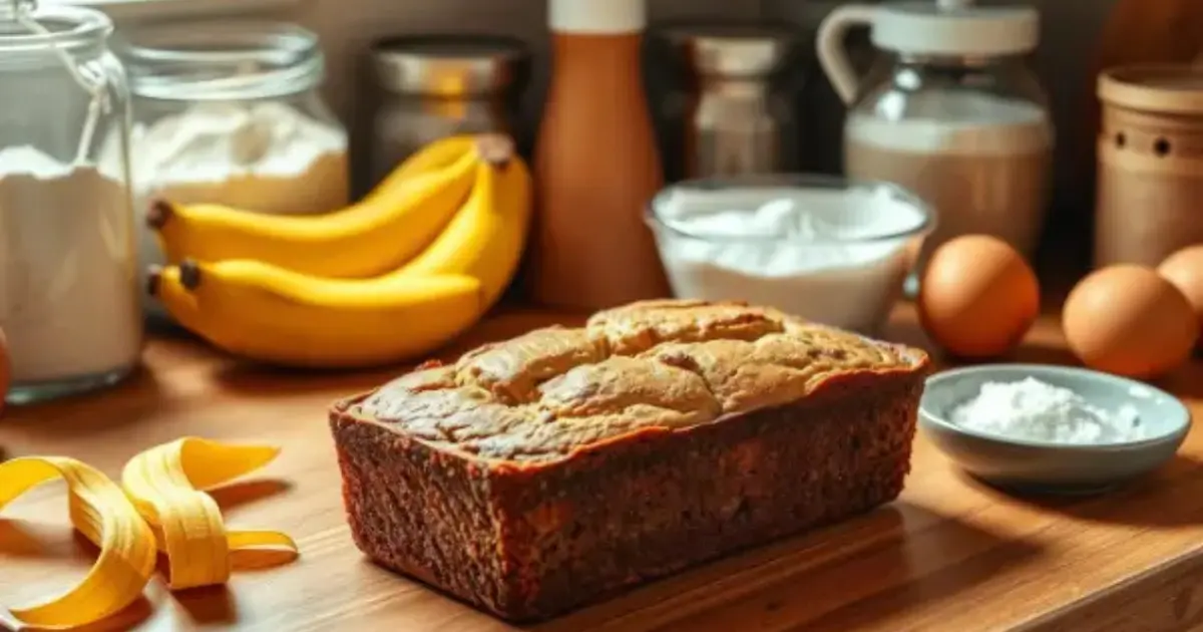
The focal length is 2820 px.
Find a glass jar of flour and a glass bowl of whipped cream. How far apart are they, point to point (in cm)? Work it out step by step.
Glass jar of flour: pixel (230, 121), depth ≈ 132.3 cm
Glass bowl of whipped cream: pixel (793, 245), depth ≈ 128.8 cm
Difference across the image ≈ 26.8 cm
Depth difference = 132.3 − 128.8 = 3.5 cm
Straight-line distance = √(difference across the image² + depth difference²) = √(26.8² + 3.5²) = 27.0 cm
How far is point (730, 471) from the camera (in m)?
1.066
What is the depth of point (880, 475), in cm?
111.7
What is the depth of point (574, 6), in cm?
136.9
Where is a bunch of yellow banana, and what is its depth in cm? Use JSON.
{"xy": [353, 261], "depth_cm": 133.0}
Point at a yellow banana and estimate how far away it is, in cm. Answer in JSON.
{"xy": [317, 313], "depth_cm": 126.6}
